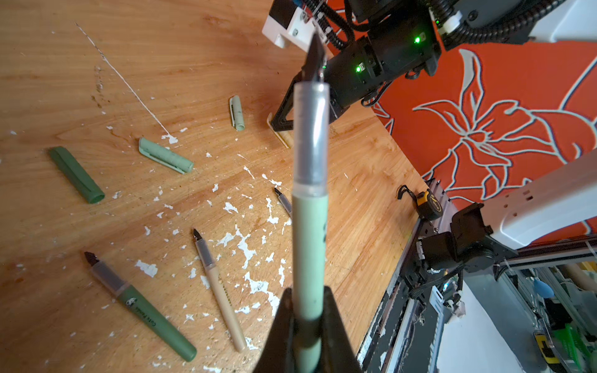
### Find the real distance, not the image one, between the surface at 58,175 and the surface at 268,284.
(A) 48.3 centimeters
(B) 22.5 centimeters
B

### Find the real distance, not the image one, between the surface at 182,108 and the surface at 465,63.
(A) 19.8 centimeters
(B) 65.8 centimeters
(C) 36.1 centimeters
B

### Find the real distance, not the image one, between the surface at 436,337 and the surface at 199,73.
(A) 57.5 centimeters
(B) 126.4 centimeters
A

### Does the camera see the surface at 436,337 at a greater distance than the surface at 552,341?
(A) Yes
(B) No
B

